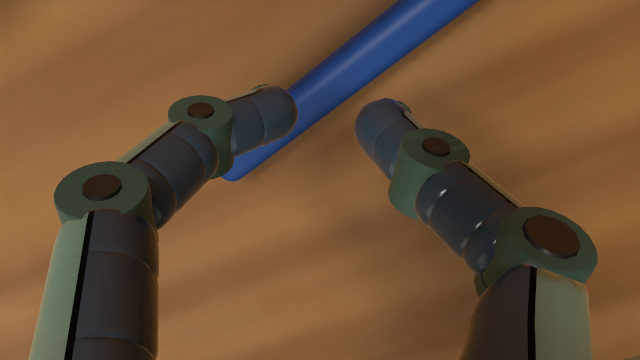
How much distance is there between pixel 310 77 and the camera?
0.452ft

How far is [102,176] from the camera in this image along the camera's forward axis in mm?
62

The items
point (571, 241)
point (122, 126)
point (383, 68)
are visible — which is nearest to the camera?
point (571, 241)

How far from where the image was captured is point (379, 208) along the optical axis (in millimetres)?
176

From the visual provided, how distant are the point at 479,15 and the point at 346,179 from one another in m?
0.068

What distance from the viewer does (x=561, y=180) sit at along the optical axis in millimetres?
170

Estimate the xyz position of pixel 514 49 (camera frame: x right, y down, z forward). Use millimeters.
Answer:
(60, -40, 144)

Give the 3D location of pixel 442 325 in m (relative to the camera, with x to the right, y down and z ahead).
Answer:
(0.055, 0.066, 0.212)

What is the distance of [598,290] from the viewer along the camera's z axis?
201 millimetres

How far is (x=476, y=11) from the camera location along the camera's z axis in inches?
5.41

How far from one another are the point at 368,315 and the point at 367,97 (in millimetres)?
104

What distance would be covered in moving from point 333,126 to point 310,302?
0.085m

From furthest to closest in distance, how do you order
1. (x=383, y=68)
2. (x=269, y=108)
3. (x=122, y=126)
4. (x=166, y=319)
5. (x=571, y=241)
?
(x=166, y=319)
(x=122, y=126)
(x=383, y=68)
(x=269, y=108)
(x=571, y=241)

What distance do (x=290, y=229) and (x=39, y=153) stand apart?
3.61 inches

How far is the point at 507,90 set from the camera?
151mm

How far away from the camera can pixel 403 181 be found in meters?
0.077

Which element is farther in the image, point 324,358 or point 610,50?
point 324,358

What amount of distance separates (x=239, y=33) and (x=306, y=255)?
0.090 meters

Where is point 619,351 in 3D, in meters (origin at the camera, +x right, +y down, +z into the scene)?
(0.143, 0.082, 0.224)

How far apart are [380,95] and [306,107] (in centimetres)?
2.7

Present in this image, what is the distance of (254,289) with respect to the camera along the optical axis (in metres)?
0.198

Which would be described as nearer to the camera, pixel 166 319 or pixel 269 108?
pixel 269 108

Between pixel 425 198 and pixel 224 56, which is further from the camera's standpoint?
pixel 224 56
